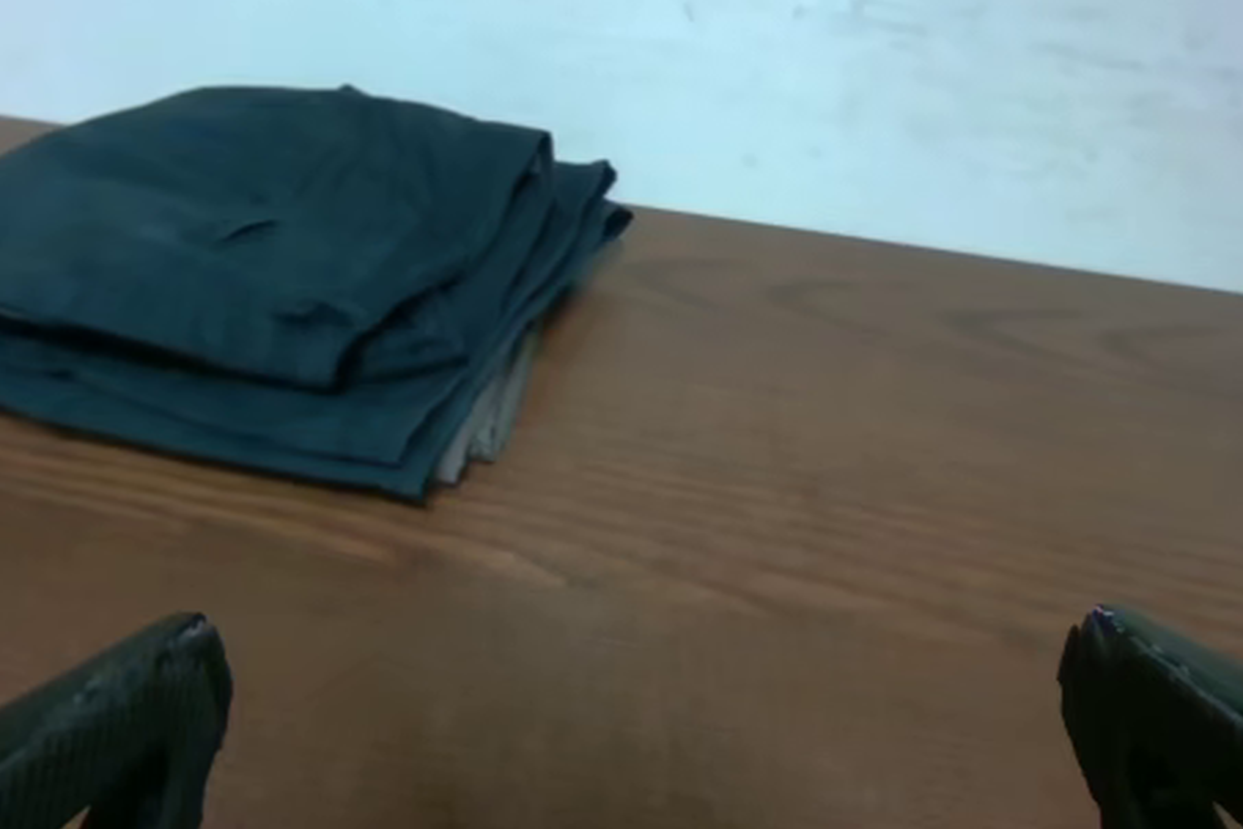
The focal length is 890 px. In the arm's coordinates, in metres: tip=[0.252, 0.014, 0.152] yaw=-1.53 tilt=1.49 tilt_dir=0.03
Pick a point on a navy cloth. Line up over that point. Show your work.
Navy cloth: at (237, 281)
Going straight down, the gripper lands: below the image
Error right in the image ≈ -0.149 m
Error up in the image ≈ 0.249 m
Image right, in the arm's axes = (cos(yaw), sin(yaw)) = (cos(-1.53), sin(-1.53)) = (0.041, -0.999)
Image up, in the arm's axes = (-sin(yaw), cos(yaw)) = (0.999, 0.041)
Move = error right × image right + error up × image up = -0.149 × (0.041, -0.999) + 0.249 × (0.999, 0.041) = (0.243, 0.159) m
New position = tip + move = (0.252, 0.014) + (0.243, 0.159) = (0.495, 0.173) m
Length of the move = √(0.243² + 0.159²) = 0.290 m
Lined up before moving (within 0.02 m)? 0.290 ≥ 0.02, so no
